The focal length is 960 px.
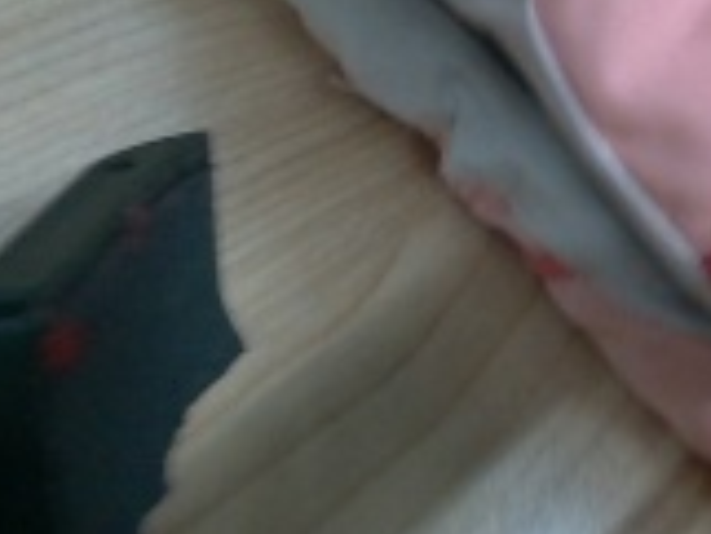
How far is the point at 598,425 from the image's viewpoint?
0.136 m

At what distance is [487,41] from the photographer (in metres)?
0.103

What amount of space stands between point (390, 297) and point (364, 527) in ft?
0.099

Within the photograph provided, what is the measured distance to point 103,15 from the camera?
13.8cm

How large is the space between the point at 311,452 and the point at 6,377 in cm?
6.5

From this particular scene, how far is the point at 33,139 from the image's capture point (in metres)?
0.132

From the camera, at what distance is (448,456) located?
131 mm

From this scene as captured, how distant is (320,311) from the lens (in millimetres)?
133

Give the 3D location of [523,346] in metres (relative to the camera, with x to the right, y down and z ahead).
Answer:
(0.024, 0.011, 0.136)

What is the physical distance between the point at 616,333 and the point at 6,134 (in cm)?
8.5

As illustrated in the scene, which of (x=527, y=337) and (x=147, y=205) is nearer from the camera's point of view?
(x=147, y=205)

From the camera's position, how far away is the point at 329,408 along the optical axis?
0.425 ft

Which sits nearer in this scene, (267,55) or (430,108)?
(430,108)

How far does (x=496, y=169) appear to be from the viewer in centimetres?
11.8

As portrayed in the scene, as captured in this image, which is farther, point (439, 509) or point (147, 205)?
point (439, 509)

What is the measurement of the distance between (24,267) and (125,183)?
0.054 ft

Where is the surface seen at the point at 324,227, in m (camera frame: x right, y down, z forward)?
(-0.004, -0.006, 0.136)

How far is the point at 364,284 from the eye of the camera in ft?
0.442

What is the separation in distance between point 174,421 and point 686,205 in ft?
0.190

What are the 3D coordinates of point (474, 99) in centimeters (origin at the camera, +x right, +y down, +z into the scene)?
(1.4, -1.9, 10.7)

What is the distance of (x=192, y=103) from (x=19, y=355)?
0.075 m

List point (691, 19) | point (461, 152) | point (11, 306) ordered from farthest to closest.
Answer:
point (461, 152) > point (691, 19) > point (11, 306)

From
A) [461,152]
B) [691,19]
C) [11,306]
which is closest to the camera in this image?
[11,306]
